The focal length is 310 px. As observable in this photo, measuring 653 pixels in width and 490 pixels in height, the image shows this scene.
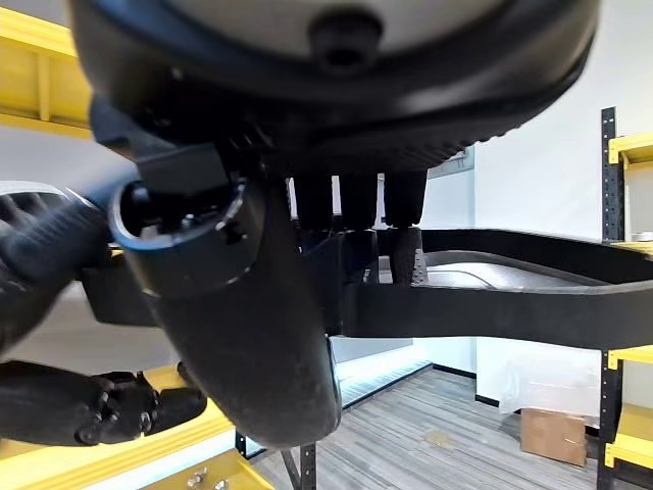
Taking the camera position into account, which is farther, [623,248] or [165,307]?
[623,248]

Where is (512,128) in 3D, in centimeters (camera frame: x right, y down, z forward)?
(3.8, -2.6, 6.3)

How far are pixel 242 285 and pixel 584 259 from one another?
0.496 ft

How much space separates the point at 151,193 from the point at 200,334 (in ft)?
0.104

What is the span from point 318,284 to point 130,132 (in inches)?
2.41

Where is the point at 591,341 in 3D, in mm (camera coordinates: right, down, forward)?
(80, 26, 93)

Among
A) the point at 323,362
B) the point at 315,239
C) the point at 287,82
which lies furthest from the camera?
the point at 315,239

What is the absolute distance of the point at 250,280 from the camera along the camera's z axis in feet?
0.214

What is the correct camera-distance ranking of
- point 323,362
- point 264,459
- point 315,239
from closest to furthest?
point 323,362, point 315,239, point 264,459

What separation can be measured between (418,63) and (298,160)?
30 millimetres

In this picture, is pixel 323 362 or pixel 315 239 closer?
pixel 323 362

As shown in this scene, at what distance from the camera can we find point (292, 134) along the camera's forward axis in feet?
0.195

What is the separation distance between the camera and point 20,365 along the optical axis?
154mm

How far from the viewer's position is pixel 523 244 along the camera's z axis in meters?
0.153

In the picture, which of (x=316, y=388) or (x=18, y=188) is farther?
(x=18, y=188)

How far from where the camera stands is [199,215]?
2.43 inches

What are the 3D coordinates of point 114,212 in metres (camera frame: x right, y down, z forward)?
(-0.043, -0.009, 0.063)

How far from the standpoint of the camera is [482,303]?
93 millimetres

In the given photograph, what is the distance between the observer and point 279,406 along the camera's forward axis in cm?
8.6

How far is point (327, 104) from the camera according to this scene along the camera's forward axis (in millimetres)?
53

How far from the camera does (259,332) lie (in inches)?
2.79

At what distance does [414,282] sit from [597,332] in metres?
0.054

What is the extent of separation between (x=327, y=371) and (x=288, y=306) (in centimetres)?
2.8
